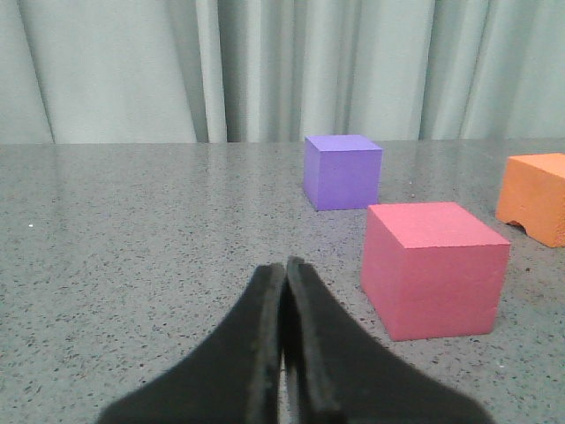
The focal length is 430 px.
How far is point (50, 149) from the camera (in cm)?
58.8
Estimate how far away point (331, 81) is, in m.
0.65
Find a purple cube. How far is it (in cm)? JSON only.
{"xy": [342, 163], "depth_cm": 39.9}
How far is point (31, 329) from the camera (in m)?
0.24
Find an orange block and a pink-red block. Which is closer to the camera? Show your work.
Orange block: at (532, 192), depth ≈ 36.4 cm
Pink-red block: at (434, 268), depth ≈ 23.0 cm
Comparison: 23.0 < 36.4
Closer to the camera: pink-red block
